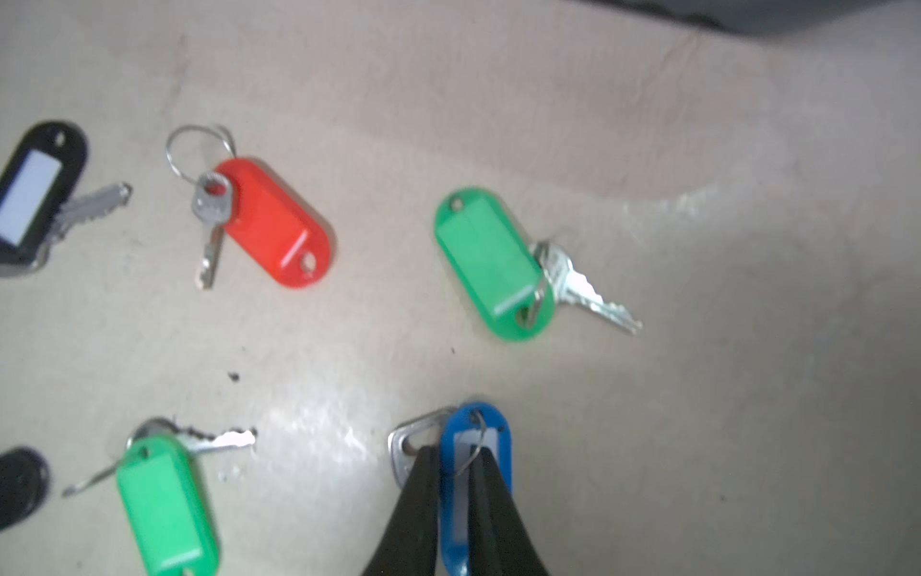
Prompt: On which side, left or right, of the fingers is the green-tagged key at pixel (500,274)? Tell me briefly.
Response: Right, I think.

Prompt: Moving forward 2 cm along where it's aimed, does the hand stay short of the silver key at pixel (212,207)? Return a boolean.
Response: True

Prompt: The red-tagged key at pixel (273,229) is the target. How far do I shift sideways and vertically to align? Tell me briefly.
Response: 5.9 cm left and 5.6 cm up.

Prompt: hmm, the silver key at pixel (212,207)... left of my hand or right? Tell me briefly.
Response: Left, that's it.

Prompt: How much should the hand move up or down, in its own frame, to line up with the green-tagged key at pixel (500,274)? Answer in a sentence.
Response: The gripper should go 4.7 cm up.

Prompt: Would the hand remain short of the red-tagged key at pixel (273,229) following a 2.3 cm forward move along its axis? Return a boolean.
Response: True

